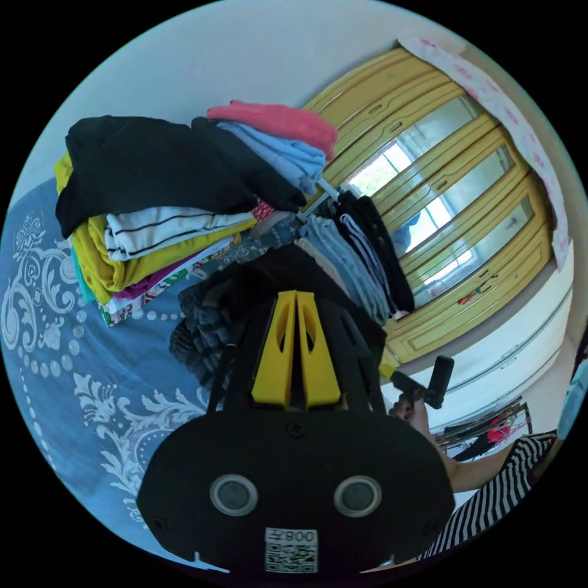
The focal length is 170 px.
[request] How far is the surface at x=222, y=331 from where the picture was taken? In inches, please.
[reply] 9.1in.
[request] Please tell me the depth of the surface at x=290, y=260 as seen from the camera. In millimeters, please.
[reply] 356mm.
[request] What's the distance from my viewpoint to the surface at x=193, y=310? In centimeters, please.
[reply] 24.6cm.
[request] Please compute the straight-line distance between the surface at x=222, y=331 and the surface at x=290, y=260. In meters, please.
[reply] 0.202m.
